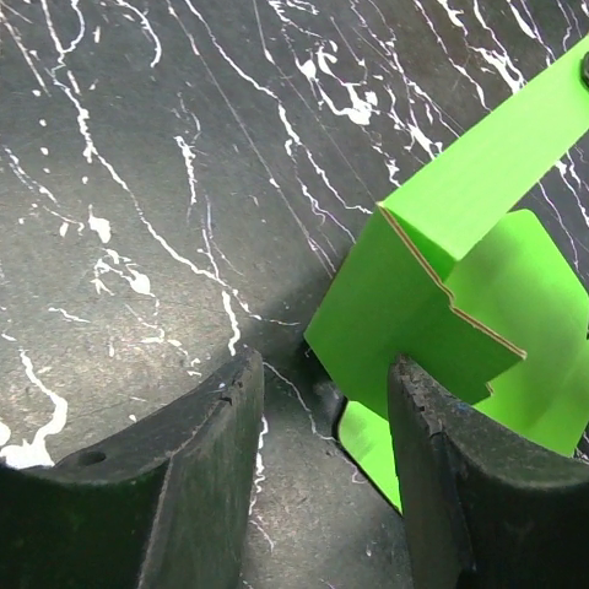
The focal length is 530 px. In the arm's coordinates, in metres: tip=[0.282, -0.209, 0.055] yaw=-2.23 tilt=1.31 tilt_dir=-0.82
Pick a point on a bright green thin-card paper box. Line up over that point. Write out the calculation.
Bright green thin-card paper box: at (439, 276)
Spot straight below the gripper: (264, 391)
Offset right in the picture ≈ 0.009 m
Offset up in the picture ≈ 0.013 m
Picture right, in the arm's axes = (cos(yaw), sin(yaw)) = (cos(-2.23), sin(-2.23)) = (-0.612, -0.790)
Picture up, in the arm's axes = (-sin(yaw), cos(yaw)) = (0.790, -0.612)
Move = offset right · picture right + offset up · picture up = 0.009 · (-0.612, -0.790) + 0.013 · (0.790, -0.612) = (0.005, -0.015) m
New position = tip + move = (0.282, -0.209) + (0.005, -0.015) = (0.287, -0.224) m
Distance to move = √(0.005² + (-0.015)²) = 0.016 m
Already lined up (within 0.02 m)? 0.016 < 0.02, so yes
